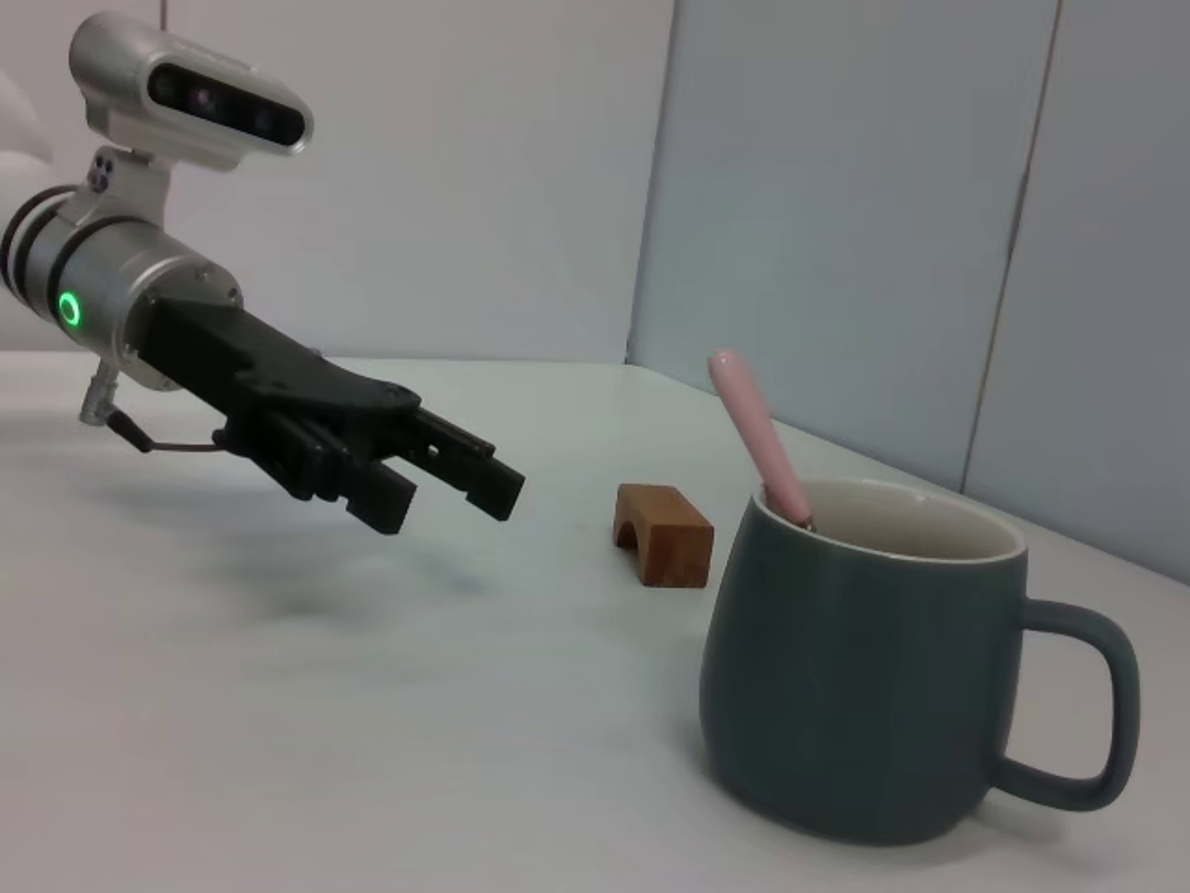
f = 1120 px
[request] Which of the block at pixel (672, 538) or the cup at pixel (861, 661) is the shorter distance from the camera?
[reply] The cup.
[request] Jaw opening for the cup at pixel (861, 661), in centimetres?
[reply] Around 11.7 centimetres.
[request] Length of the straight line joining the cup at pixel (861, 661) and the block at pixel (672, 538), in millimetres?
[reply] Around 196 millimetres.
